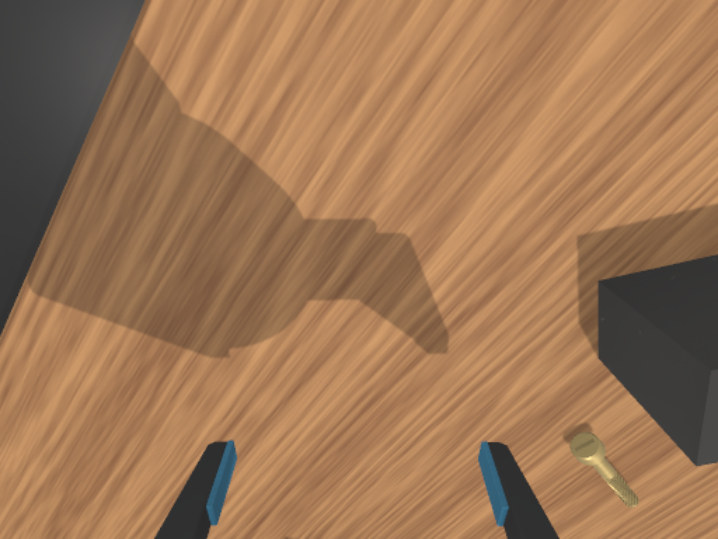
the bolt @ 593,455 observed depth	0.15 meters
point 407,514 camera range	0.18 meters
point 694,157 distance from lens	0.12 meters
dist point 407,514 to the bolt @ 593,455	0.08 meters
